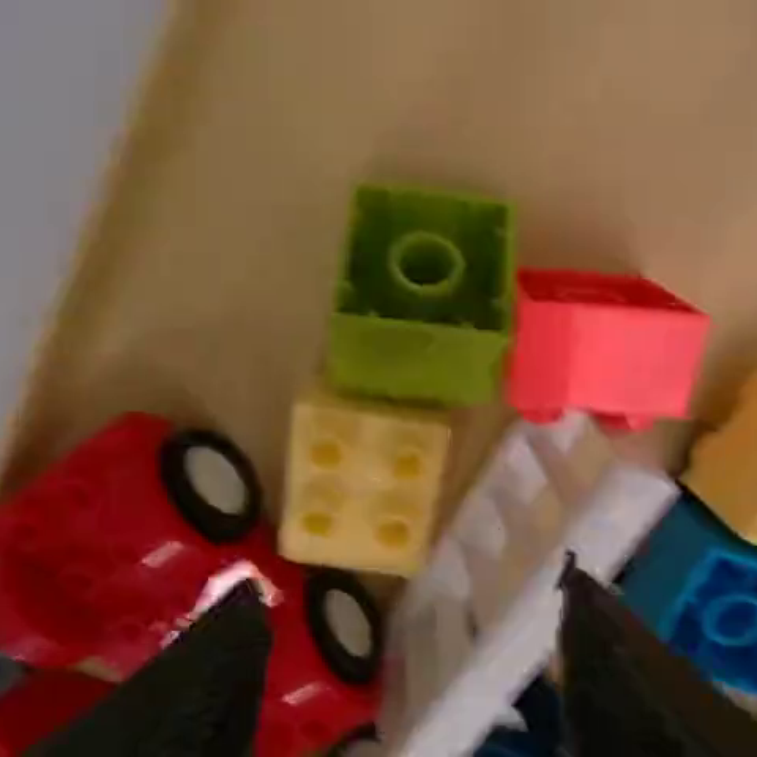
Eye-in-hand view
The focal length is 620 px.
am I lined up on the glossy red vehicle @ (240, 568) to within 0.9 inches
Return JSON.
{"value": false}
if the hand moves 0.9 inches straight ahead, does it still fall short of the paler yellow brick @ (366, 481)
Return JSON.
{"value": true}
